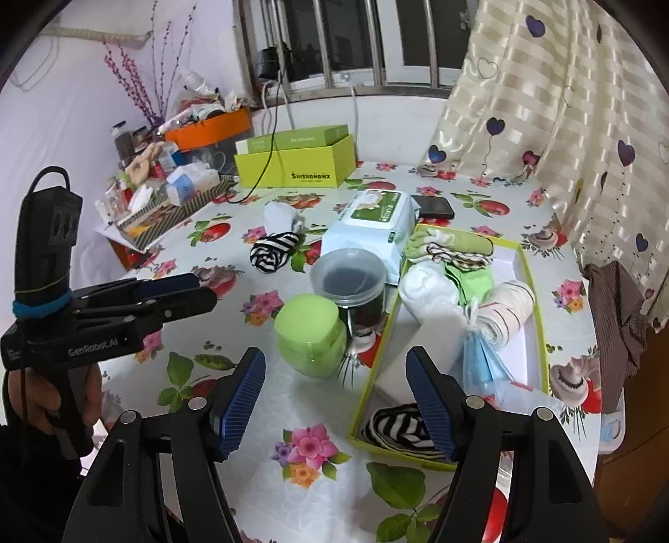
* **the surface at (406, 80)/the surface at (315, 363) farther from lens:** the surface at (406, 80)
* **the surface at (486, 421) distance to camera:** 6.3 centimetres
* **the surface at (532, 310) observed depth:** 21.0 centimetres
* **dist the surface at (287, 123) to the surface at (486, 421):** 81.6 centimetres
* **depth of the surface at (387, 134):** 56.7 centimetres
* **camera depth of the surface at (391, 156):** 60.6 centimetres
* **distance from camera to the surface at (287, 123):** 65.7 centimetres
